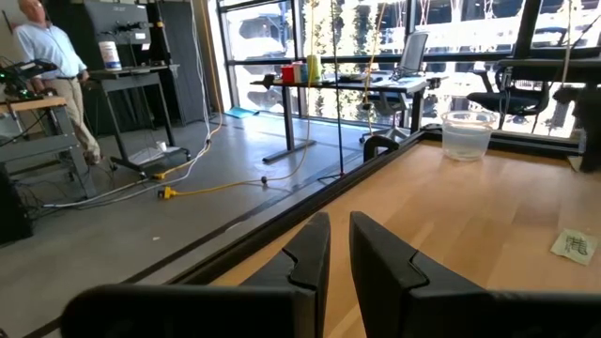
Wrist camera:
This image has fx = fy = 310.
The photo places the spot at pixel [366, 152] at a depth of 0.72 m.
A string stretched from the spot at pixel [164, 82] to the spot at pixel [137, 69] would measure 0.55 m.
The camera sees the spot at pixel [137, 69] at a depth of 2.56 m.
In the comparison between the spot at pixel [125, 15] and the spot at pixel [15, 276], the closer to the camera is the spot at pixel [15, 276].
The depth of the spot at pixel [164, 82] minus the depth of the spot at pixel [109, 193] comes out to 0.59 m.
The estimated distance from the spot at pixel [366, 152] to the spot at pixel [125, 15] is 2.68 m.
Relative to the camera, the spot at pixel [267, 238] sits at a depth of 0.42 m.
